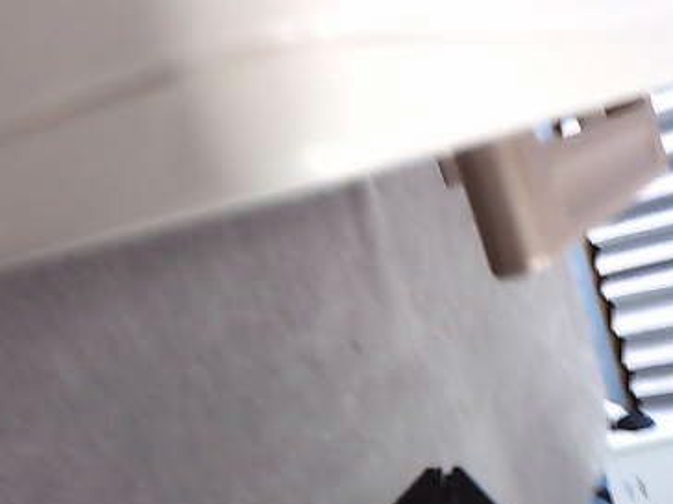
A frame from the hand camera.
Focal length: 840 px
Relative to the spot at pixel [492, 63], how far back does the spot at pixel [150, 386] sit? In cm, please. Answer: ~19.8 cm
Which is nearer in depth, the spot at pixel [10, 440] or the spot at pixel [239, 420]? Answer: the spot at pixel [10, 440]
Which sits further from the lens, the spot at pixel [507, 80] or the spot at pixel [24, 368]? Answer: the spot at pixel [24, 368]
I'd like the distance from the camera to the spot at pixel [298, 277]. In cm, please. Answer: ~41.3 cm
